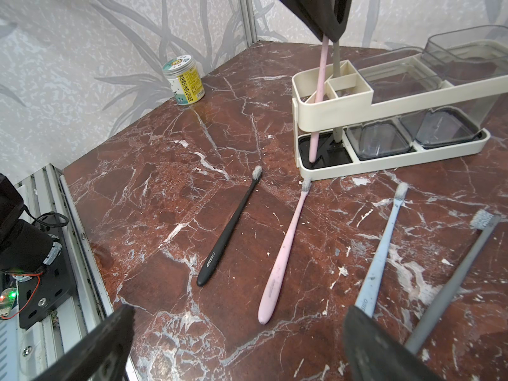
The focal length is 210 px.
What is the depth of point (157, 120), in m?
0.559
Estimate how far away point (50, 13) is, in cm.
45.1
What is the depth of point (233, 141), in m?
0.421
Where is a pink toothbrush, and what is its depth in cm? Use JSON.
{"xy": [276, 278], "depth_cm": 23.6}
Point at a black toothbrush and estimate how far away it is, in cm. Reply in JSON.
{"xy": [212, 259], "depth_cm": 26.7}
